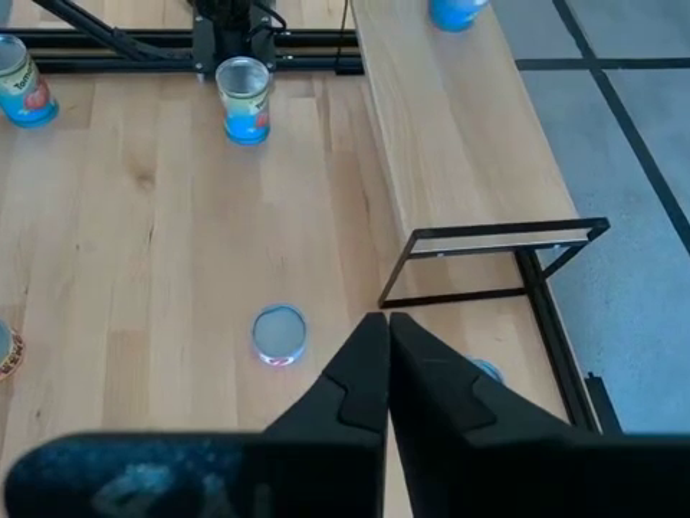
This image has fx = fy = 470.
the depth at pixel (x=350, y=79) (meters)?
It's about 0.759 meters away.
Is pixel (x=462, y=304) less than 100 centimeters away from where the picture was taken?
Yep.
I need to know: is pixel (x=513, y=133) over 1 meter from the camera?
Nope.
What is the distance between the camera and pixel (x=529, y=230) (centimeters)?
I'd say 45.1 centimeters.
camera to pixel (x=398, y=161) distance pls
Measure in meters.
About 0.505 meters.
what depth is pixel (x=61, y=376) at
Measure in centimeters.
Looks like 49.9 centimeters.
